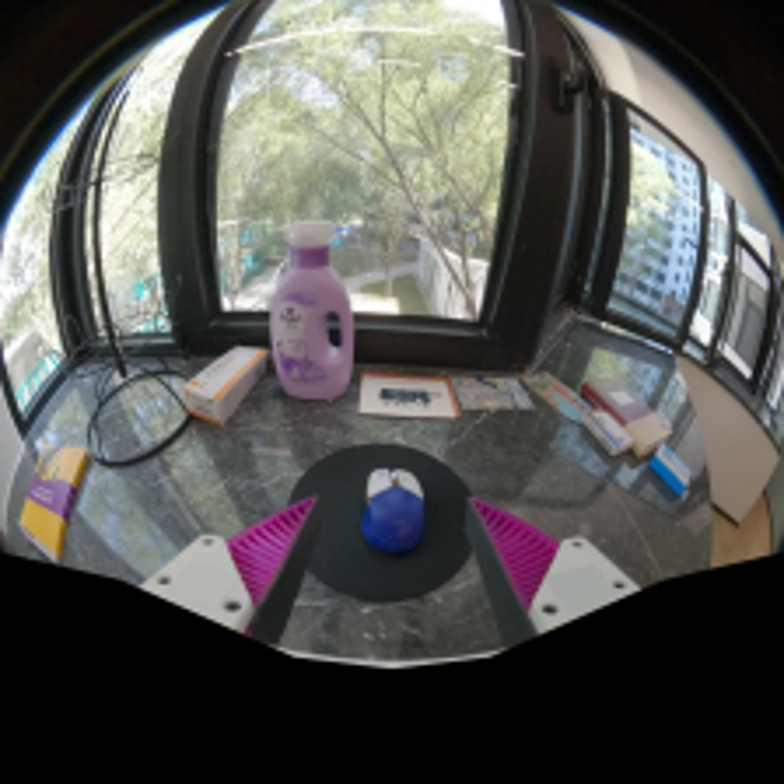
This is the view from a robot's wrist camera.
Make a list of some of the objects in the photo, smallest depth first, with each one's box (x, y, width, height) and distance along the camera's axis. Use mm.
- round black mouse pad: [290, 444, 182, 158]; 278 mm
- blue and white mouse: [360, 469, 64, 84]; 279 mm
- white and orange box: [186, 346, 84, 78]; 395 mm
- purple detergent bottle: [270, 220, 84, 179]; 448 mm

